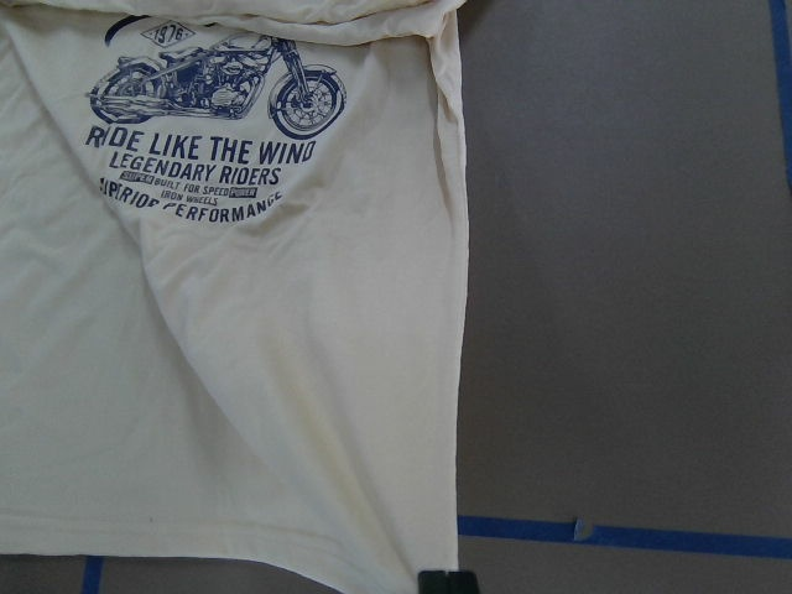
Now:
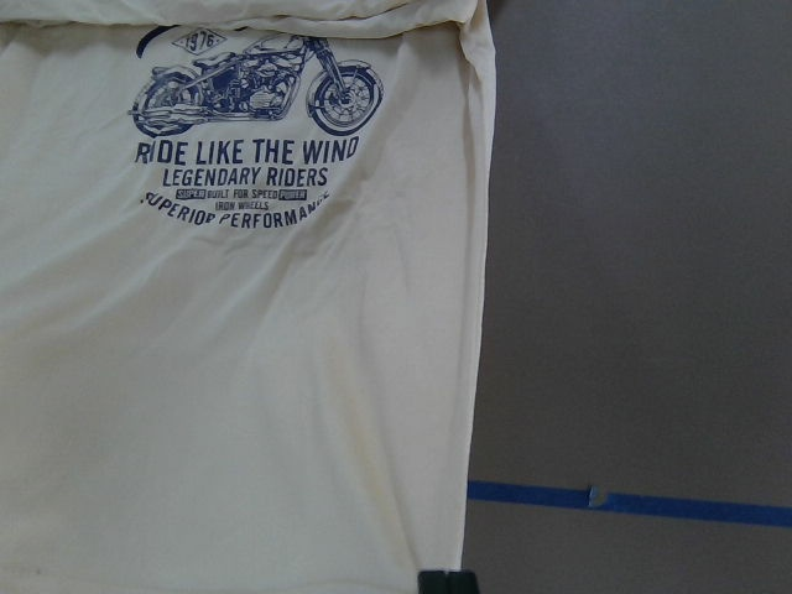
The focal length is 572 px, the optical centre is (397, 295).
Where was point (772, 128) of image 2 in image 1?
[754, 148]
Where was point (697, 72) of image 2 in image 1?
[677, 92]
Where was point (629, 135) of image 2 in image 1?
[610, 155]
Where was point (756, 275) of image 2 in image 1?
[741, 298]
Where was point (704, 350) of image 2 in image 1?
[690, 376]
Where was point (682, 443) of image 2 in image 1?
[669, 473]
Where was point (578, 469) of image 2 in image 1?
[562, 501]
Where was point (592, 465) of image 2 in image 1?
[576, 497]
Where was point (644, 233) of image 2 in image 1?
[626, 255]
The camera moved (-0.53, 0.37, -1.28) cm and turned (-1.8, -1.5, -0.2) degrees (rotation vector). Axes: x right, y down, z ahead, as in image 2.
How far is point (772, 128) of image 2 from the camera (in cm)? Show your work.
Match in image 1: (754, 148)
Lens distortion: small
With the camera's turn undone = (754, 148) rotated by (1.8, 1.5, 0.2) degrees = (779, 127)
Disparity in x = 779 - 772 = 7 px, too small to triangulate
Depth by eye ≈ 35.4 cm
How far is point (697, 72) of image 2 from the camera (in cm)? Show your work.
Match in image 1: (677, 92)
Lens distortion: small
With the camera's turn undone = (677, 92) rotated by (1.8, 1.5, 0.2) degrees = (700, 70)
Disparity in x = 700 - 697 = 3 px, too small to triangulate
Depth by eye ≈ 36.7 cm
